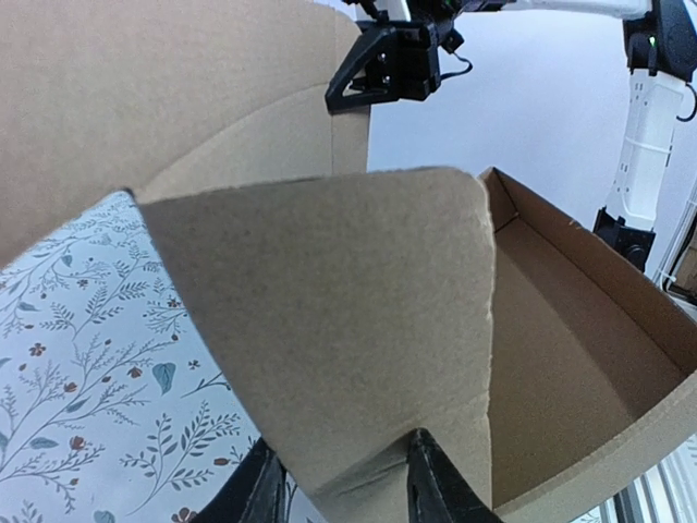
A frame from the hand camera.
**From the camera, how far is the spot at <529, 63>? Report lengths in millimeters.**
Approximately 520 millimeters.

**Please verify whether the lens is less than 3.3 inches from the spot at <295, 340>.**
yes

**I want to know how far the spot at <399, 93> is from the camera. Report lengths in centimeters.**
It's 29.3 centimeters away.

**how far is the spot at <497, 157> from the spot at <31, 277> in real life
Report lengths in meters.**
The distance is about 0.711 meters.

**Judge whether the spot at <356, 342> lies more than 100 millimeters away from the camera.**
no

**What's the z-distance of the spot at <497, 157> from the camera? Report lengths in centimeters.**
It's roughly 60.2 centimeters from the lens.

